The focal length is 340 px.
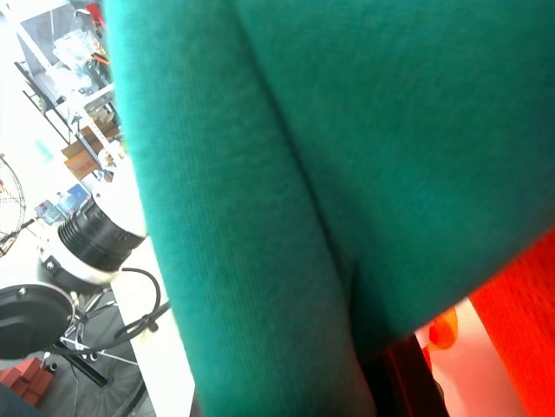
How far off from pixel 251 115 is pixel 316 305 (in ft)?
0.110

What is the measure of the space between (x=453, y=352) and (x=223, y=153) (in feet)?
0.758

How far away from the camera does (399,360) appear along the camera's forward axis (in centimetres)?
6.2

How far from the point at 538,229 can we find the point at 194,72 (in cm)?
6.7

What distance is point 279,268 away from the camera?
0.171 feet

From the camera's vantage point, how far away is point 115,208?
0.828 ft

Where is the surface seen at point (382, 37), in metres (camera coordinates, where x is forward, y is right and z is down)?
(0.055, 0.018, -0.028)

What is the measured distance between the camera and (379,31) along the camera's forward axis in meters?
0.054

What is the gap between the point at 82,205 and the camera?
26.6 cm

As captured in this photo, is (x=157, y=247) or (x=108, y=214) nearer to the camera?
(x=157, y=247)

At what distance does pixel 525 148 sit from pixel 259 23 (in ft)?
0.158

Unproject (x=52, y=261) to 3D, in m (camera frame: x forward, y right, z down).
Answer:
(0.258, -0.168, 0.040)

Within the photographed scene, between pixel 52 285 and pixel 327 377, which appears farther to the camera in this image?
pixel 52 285

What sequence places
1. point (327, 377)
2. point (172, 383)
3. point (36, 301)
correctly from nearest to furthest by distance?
point (327, 377) < point (36, 301) < point (172, 383)

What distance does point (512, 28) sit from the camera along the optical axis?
0.052m

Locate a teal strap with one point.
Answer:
(285, 173)

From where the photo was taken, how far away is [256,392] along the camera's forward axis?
2.03 inches

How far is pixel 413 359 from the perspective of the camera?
6.2 centimetres
